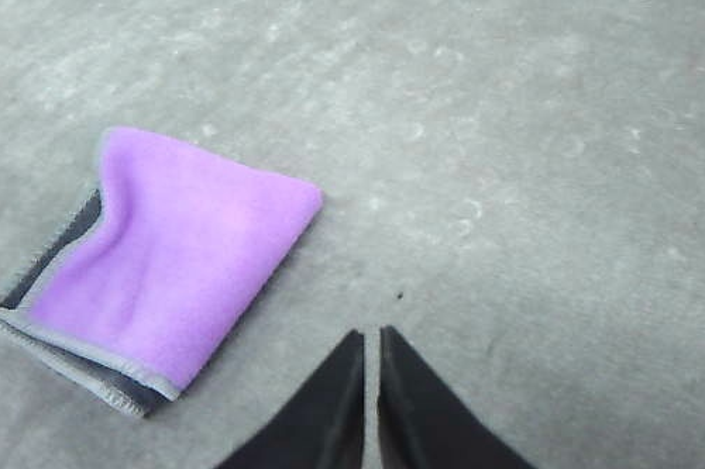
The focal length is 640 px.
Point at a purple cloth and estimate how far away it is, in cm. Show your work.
Location: (196, 227)
Edge pixels: (118, 370), (219, 156)
Apparent span = sqrt((219 - 118)**2 + (370 - 156)**2) = 237 px
Physical span ~ 11.5 cm
Depth = focal length * physical span / apparent span = 640 * 11.5 / 237 = 31.1 cm
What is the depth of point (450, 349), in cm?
27.0
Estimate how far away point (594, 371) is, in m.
0.253
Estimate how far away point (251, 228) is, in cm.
29.7
